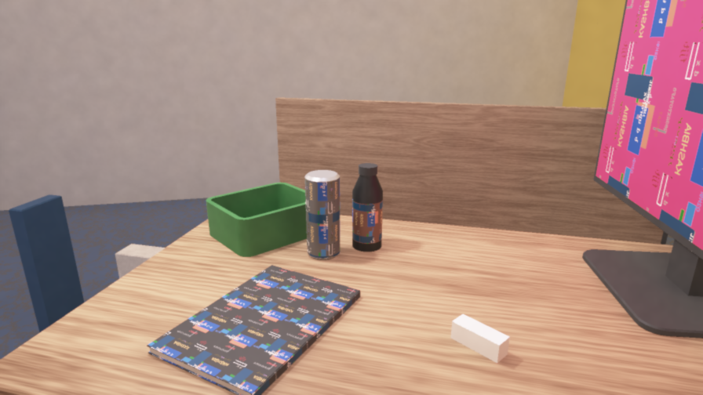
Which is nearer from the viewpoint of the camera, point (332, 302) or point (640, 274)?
point (332, 302)

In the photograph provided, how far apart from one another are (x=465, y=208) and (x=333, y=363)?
29.35 inches

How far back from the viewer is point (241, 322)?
0.542 metres

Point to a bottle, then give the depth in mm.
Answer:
[367, 210], 723 mm

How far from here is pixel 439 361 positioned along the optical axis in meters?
0.492

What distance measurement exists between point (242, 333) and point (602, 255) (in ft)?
1.816

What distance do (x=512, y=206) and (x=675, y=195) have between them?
19.93 inches

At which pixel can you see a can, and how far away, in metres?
[322, 214], 0.690 metres

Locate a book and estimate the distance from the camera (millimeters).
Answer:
(255,329), 529 millimeters

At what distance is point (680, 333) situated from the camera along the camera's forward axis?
53.0 cm

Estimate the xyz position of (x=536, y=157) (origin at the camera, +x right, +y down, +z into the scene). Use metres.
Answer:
(0.432, -0.094, 1.073)

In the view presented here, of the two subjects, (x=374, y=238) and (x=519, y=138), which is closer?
(x=374, y=238)

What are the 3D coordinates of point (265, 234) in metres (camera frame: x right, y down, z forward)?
(-0.138, 0.060, 0.736)

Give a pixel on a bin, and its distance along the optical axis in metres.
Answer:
(261,226), 0.727 metres

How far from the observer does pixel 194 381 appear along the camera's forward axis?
18.22 inches

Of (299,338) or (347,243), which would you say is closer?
(299,338)

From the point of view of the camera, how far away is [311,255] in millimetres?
719

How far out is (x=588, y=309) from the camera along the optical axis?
0.589 m

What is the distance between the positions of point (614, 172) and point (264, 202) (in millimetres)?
630

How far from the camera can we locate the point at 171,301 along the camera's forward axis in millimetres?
604

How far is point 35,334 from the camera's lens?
2.036 m
